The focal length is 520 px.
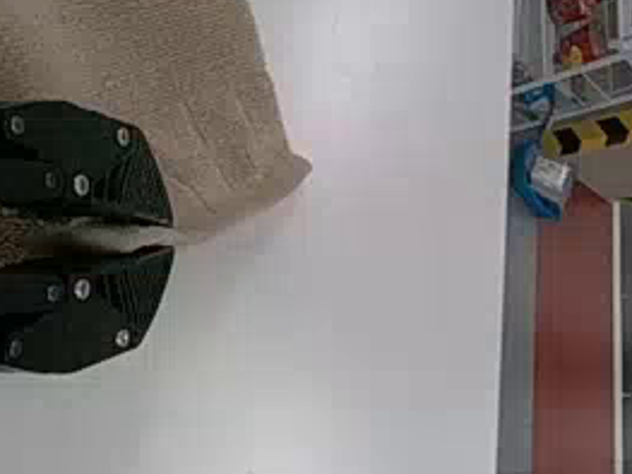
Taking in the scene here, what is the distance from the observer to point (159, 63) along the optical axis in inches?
9.33

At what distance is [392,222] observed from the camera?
36.2 cm

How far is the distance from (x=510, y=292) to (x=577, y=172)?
0.791 m

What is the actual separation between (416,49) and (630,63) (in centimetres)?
177.5

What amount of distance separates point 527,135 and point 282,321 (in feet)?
6.714

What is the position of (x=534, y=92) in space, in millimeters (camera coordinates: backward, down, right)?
(-1549, -441, 669)

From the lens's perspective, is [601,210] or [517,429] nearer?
[517,429]

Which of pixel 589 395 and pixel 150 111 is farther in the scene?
pixel 589 395

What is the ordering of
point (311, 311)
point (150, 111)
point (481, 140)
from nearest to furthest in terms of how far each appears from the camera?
point (150, 111), point (311, 311), point (481, 140)

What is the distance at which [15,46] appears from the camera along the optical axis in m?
0.195

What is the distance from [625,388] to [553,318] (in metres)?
0.897

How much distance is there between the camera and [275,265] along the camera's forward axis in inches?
11.66

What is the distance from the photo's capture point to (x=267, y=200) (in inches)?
11.02

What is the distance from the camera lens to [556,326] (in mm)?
2272

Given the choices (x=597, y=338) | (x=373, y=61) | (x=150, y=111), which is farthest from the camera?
(x=597, y=338)

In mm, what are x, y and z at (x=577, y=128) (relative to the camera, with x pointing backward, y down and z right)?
(-2084, -448, 1084)

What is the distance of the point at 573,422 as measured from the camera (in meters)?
2.307

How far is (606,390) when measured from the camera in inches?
100.36

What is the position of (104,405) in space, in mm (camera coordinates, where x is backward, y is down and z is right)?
(-232, 73, -91)

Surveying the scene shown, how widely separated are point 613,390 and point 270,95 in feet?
9.651

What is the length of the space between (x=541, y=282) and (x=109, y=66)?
228.8cm

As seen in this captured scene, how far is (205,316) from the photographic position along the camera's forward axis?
26.6cm
